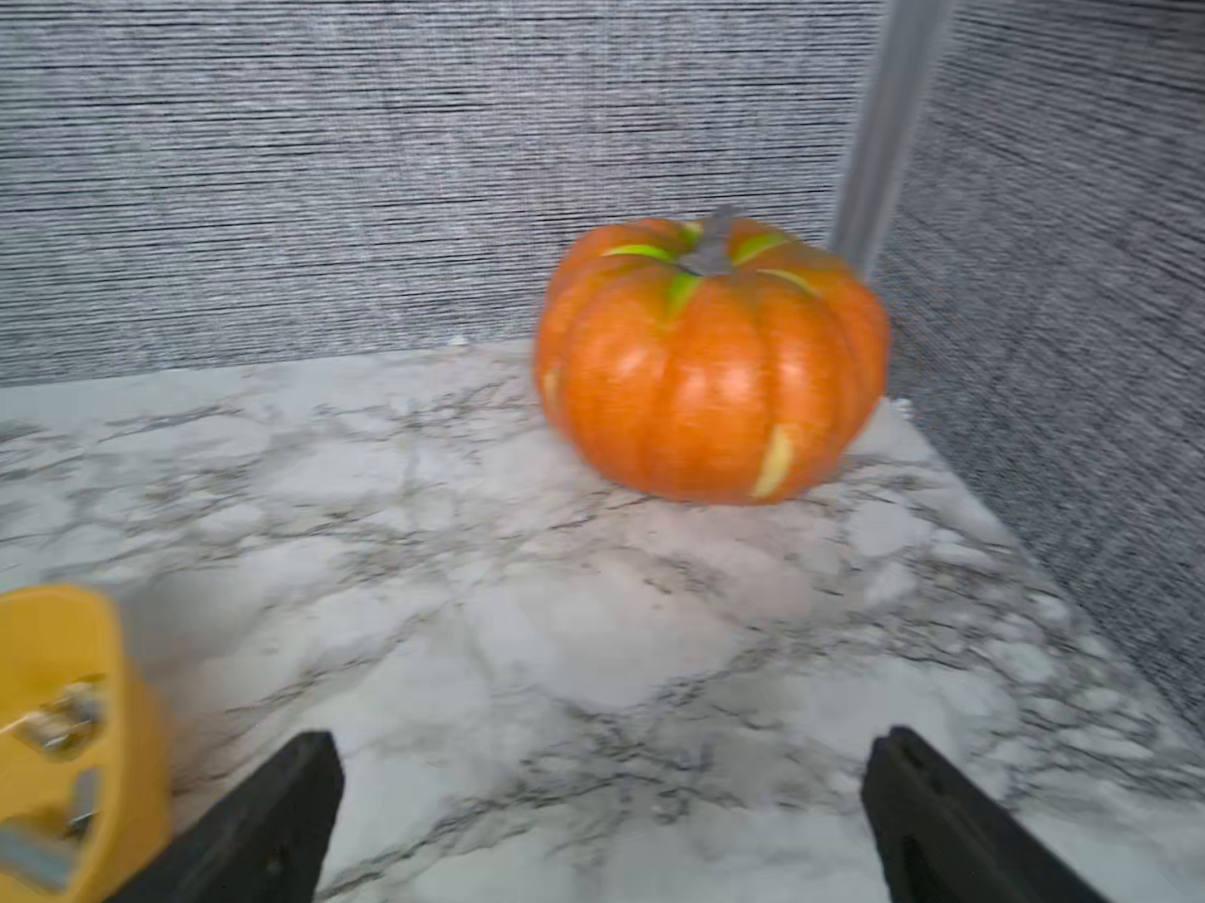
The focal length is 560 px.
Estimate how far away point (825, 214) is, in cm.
54.3
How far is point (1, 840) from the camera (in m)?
0.226
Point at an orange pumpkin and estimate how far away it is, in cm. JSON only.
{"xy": [705, 370], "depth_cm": 28.9}
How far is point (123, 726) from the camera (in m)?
0.211
